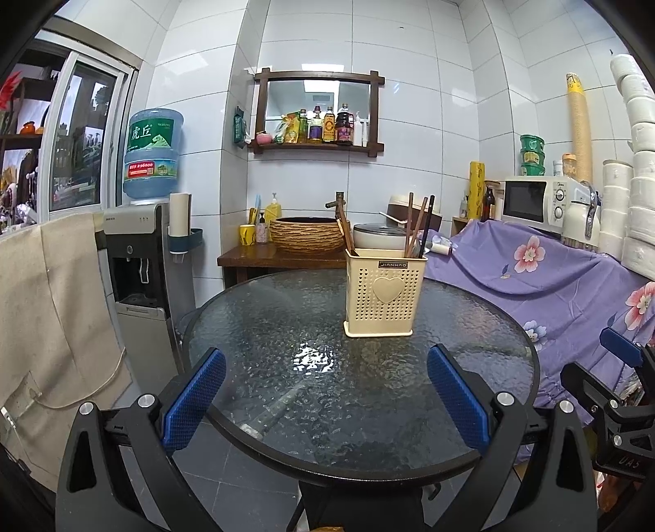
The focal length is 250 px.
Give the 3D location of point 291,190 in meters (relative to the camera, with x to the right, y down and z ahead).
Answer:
(-0.205, -0.490, 1.392)

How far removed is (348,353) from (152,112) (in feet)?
3.606

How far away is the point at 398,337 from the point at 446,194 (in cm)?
129.3

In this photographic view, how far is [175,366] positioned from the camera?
91.9 centimetres

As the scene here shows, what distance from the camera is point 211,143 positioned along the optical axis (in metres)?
0.929

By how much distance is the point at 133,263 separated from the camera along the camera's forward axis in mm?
809

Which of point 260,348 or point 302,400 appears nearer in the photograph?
point 302,400

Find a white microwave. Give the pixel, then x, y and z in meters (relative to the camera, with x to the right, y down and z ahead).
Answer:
(536, 200), at (0.938, -0.336, 0.792)

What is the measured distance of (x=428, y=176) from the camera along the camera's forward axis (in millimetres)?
1377

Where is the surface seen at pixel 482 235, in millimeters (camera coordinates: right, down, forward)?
(787, -200, 1087)

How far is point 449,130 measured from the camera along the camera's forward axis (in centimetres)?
128.2

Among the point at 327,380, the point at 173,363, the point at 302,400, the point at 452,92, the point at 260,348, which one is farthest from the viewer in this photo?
the point at 452,92

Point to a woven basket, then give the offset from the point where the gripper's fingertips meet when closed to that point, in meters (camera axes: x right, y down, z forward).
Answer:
(307, 235), offset (-0.080, -0.203, 0.908)

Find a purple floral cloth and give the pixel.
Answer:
(545, 282)

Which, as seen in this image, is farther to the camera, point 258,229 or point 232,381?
point 258,229

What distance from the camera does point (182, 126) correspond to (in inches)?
34.99

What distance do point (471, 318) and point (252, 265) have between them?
2.773 feet

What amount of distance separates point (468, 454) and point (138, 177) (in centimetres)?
119.7

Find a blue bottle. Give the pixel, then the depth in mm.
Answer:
(154, 153), 726 mm

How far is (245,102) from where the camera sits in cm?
109.5

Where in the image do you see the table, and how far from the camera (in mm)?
(396, 402), 296 mm

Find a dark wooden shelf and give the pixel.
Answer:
(320, 146)

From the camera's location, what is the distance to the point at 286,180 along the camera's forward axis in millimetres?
1373
